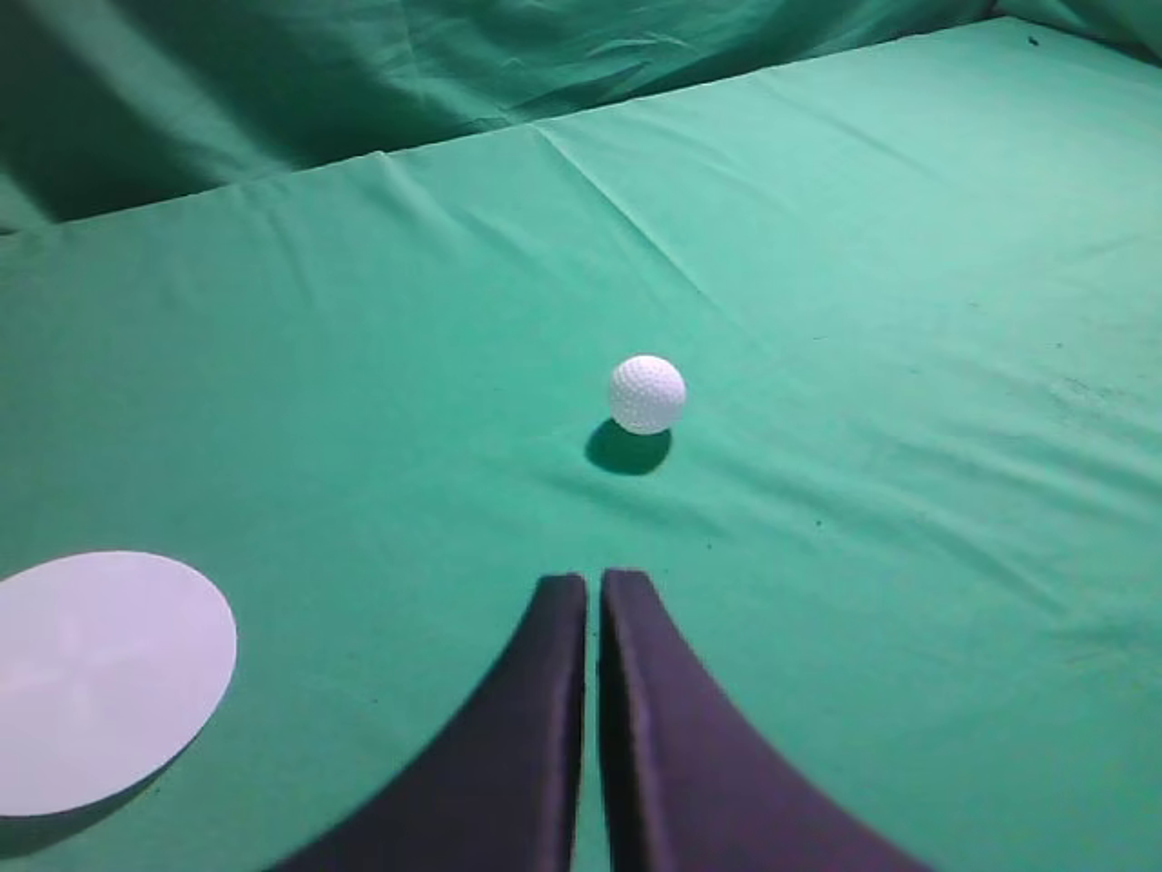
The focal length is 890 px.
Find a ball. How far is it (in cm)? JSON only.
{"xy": [647, 389], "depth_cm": 43.9}
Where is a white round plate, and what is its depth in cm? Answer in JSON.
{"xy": [118, 640], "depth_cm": 37.0}
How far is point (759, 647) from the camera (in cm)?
36.7
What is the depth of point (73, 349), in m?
0.532
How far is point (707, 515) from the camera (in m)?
0.421
